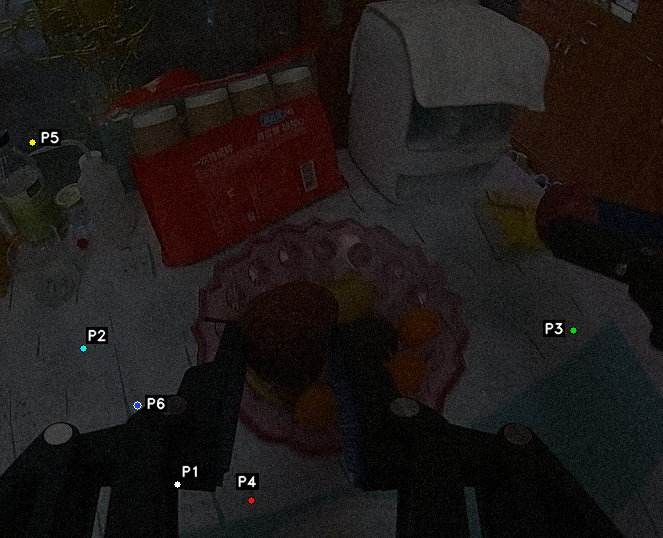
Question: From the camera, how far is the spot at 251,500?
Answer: 31.2 cm.

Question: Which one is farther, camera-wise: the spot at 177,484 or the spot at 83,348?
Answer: The spot at 83,348.

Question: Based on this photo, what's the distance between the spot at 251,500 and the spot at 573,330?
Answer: 46.7 cm.

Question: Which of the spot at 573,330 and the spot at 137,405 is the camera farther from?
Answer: The spot at 573,330.

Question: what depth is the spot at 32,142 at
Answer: 43.8 cm.

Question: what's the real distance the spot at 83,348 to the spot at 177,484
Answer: 41.6 cm.

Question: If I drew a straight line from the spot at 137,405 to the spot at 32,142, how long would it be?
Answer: 44.6 cm.

